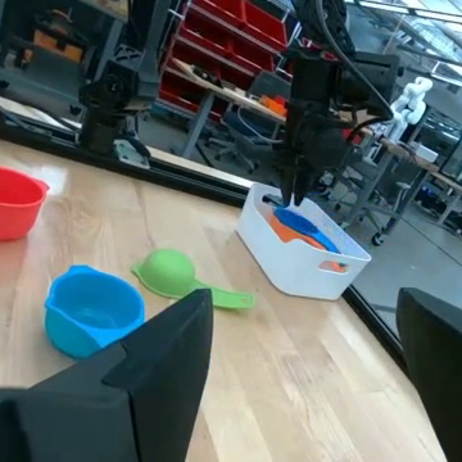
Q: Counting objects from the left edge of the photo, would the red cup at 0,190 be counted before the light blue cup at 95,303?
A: yes
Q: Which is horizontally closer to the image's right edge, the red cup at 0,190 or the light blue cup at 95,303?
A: the light blue cup
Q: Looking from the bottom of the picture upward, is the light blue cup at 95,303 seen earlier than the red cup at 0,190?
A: yes
